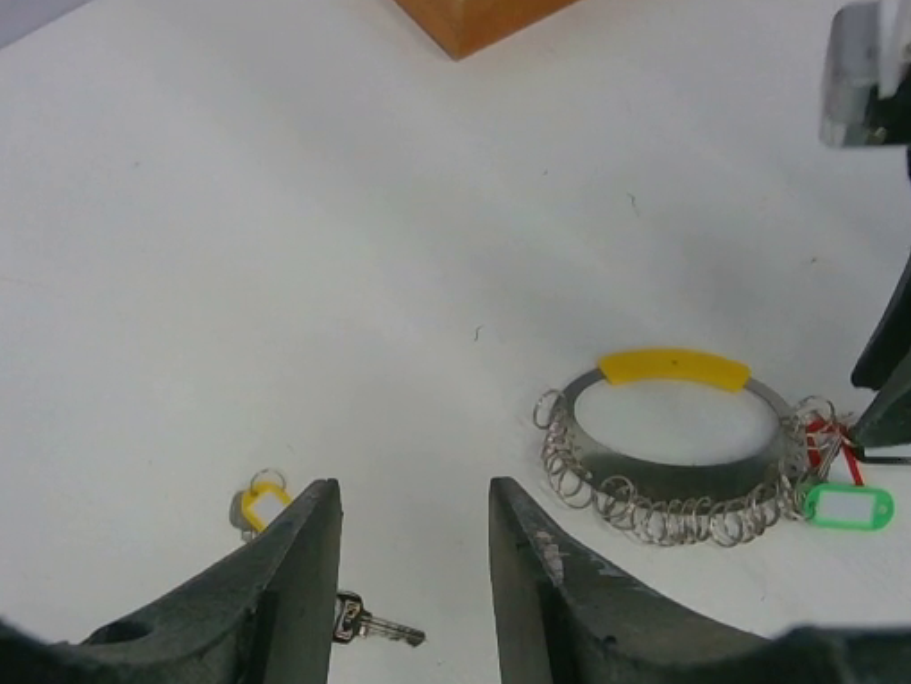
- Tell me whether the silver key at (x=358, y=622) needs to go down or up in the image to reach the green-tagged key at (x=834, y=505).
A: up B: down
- A
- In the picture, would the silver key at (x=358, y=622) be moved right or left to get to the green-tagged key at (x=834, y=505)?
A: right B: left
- A
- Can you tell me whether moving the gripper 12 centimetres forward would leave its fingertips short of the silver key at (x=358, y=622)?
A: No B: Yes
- A
